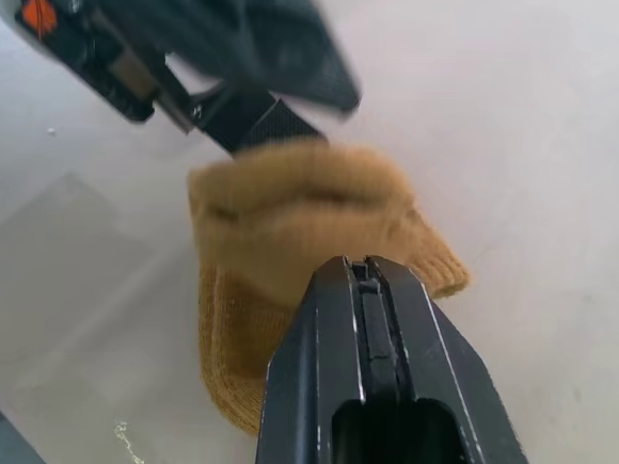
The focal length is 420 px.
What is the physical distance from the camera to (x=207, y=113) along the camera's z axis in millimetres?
148

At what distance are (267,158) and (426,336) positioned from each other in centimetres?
5.9

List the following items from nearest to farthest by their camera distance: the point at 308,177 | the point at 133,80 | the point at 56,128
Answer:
1. the point at 308,177
2. the point at 133,80
3. the point at 56,128

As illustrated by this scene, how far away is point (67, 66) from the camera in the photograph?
0.391ft

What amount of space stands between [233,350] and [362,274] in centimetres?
5.3

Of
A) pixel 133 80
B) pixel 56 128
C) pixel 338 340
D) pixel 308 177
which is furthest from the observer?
pixel 56 128

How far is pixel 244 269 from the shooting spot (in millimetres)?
108

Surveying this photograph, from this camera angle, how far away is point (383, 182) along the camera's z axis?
0.355 feet

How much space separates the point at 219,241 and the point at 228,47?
4.7 centimetres

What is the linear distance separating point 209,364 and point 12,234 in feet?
0.361

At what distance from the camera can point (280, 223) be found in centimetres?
10.2

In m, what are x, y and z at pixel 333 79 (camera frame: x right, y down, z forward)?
(0.005, -0.031, 0.083)

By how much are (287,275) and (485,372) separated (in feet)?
0.179

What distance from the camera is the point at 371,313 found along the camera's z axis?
69 millimetres

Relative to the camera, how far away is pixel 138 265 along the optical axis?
16.6cm

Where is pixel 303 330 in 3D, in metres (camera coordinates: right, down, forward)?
(-0.001, 0.015, 0.066)

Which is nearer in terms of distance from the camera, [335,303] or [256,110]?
[335,303]

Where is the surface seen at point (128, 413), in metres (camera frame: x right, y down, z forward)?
(-0.060, 0.061, 0.139)

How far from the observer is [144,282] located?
0.162 metres

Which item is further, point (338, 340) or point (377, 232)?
point (377, 232)

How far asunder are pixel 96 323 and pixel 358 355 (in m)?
0.128

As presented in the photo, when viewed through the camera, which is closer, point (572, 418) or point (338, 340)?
point (338, 340)

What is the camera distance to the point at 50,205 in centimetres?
17.8
